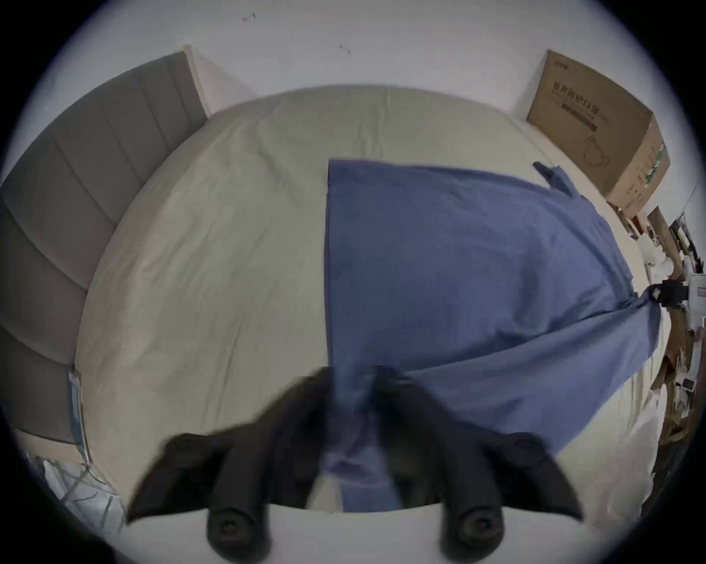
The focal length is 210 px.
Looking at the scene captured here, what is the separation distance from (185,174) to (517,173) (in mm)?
642

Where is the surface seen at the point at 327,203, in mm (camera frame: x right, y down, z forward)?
(-29, -88, 221)

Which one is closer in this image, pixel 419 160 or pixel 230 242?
pixel 230 242

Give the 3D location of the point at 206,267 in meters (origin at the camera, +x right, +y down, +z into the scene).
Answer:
(-0.155, -0.017, 0.186)

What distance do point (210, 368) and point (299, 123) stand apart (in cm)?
45.9

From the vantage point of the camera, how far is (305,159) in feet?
0.88

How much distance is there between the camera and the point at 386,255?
0.19 metres

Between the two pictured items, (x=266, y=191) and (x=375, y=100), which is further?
(x=375, y=100)

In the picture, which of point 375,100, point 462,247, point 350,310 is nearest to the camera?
point 350,310

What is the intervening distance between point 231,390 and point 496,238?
0.988ft

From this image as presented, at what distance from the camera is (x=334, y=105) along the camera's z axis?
0.40m

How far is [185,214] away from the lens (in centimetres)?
22.9

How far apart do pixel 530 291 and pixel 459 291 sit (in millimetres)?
87

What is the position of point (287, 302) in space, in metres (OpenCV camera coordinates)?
(-0.055, 0.016, 0.168)

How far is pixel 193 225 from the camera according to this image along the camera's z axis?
0.711ft

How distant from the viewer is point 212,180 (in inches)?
10.32

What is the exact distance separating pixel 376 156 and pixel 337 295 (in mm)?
224

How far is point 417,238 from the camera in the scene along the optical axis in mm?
198

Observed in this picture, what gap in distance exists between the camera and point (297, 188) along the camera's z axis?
236mm

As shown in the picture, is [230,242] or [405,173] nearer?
[230,242]

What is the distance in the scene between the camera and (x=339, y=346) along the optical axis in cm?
15.0

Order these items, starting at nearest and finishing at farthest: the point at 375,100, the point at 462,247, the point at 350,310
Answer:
the point at 350,310 < the point at 462,247 < the point at 375,100

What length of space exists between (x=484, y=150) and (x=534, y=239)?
23.2cm
